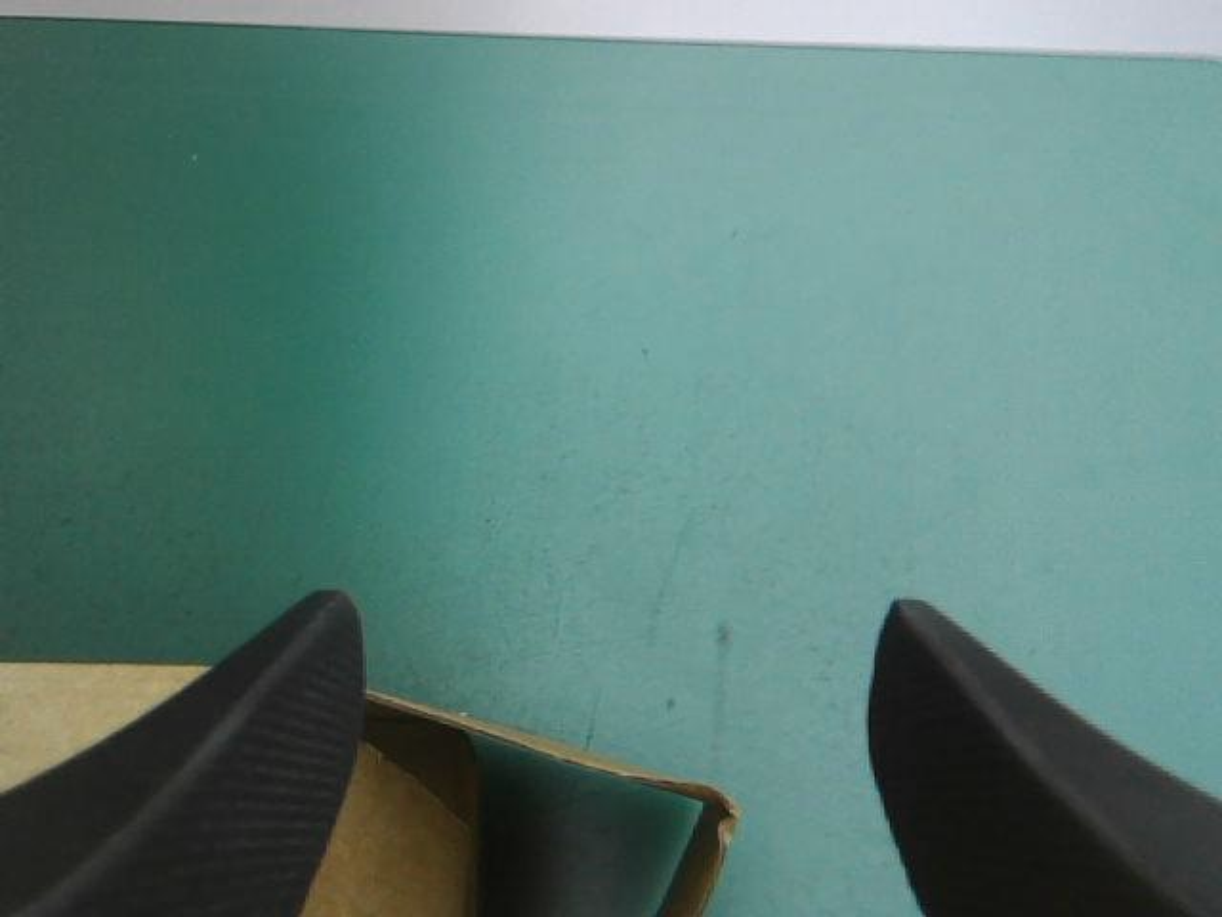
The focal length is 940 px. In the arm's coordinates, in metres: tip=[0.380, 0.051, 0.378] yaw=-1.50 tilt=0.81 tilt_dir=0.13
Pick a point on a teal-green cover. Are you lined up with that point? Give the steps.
Teal-green cover: at (625, 362)
Going straight down, the gripper lands at: (644, 800)
Offset right in the image: about -0.012 m
Offset up in the image: about 0.203 m
Image right, in the arm's axes = (cos(yaw), sin(yaw)) = (cos(-1.50), sin(-1.50)) = (0.071, -0.997)
Image up, in the arm's axes = (-sin(yaw), cos(yaw)) = (0.997, 0.071)
Move = offset right * image right + offset up * image up = -0.012 * (0.071, -0.997) + 0.203 * (0.997, 0.071) = (0.202, 0.026) m
New position = tip + move = (0.380, 0.051) + (0.202, 0.026) = (0.582, 0.077) m
Length of the move = sqrt(0.202^2 + 0.026^2) = 0.204 m
Lined up (within 0.02 m)? 0.204 >= 0.02, so no
